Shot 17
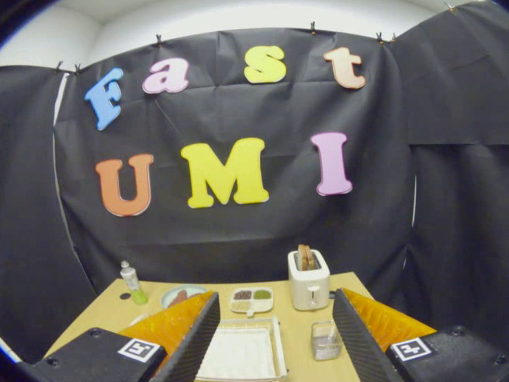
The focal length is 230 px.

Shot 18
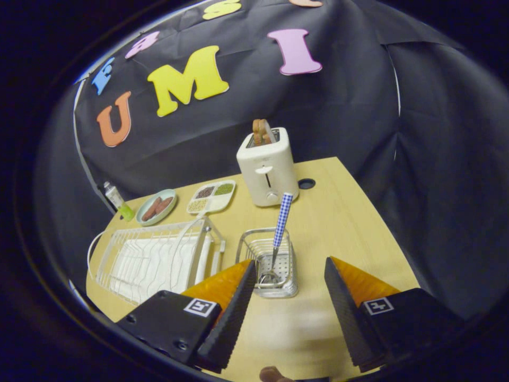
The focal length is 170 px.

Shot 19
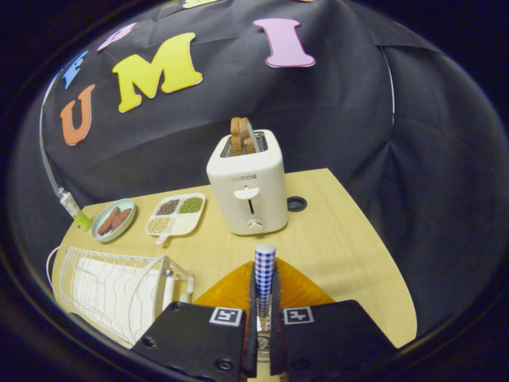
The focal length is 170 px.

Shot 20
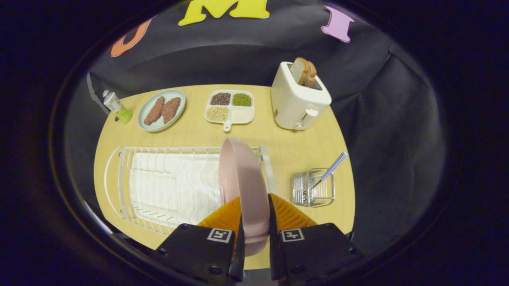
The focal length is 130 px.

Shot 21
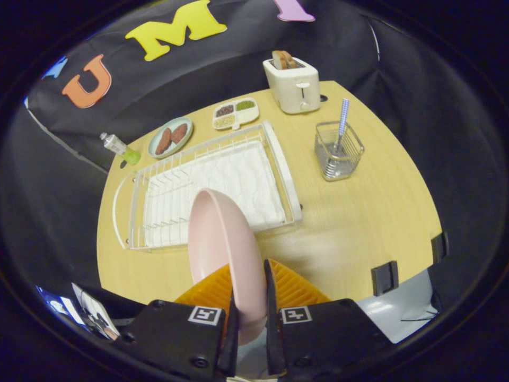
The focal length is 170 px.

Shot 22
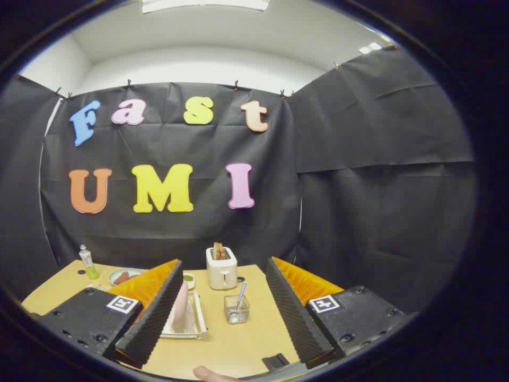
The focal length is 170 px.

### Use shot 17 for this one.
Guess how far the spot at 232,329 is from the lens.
around 557 millimetres

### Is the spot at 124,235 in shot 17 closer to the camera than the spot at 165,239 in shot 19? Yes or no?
no

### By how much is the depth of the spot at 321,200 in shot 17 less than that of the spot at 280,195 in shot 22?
194 millimetres

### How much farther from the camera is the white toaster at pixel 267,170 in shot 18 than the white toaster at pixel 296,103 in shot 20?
62 millimetres

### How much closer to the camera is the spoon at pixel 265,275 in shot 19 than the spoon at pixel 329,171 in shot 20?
143 millimetres

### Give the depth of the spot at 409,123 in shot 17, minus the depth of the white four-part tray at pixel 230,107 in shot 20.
488 millimetres

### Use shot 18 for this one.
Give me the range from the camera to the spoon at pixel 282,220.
around 218 millimetres

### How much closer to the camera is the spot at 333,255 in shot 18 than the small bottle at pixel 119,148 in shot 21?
203 millimetres

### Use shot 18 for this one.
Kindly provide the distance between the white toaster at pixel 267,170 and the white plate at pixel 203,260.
around 255 millimetres

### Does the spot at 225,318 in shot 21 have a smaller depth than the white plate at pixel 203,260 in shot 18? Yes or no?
yes

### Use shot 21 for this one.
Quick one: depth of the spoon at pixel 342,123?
around 265 millimetres

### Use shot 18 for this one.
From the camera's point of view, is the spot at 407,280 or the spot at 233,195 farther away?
the spot at 233,195

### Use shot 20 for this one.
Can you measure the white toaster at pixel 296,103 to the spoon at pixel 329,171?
around 196 millimetres

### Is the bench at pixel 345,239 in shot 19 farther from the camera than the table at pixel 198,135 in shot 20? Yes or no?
no

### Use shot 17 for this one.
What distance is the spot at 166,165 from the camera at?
around 917 millimetres

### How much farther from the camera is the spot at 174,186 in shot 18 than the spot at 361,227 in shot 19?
486 millimetres

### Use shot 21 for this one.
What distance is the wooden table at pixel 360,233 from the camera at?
around 271 millimetres

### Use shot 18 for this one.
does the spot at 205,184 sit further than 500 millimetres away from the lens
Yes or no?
yes

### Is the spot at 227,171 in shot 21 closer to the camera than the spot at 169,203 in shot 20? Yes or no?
no

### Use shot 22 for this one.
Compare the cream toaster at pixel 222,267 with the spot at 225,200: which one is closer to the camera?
the cream toaster at pixel 222,267

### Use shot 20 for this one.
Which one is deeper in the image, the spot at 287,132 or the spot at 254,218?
the spot at 287,132

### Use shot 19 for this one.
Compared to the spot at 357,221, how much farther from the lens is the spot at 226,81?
around 114 millimetres

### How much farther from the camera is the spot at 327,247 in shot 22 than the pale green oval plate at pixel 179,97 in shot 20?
505 millimetres

